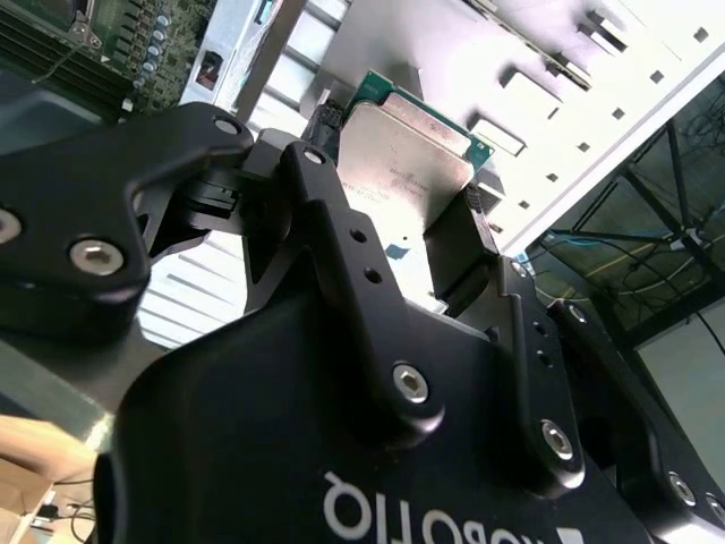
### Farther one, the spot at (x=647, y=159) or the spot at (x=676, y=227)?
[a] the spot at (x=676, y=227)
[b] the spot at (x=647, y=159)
b

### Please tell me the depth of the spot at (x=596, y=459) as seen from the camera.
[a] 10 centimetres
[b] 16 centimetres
a

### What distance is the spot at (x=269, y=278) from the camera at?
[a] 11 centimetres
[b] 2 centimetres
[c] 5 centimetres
a

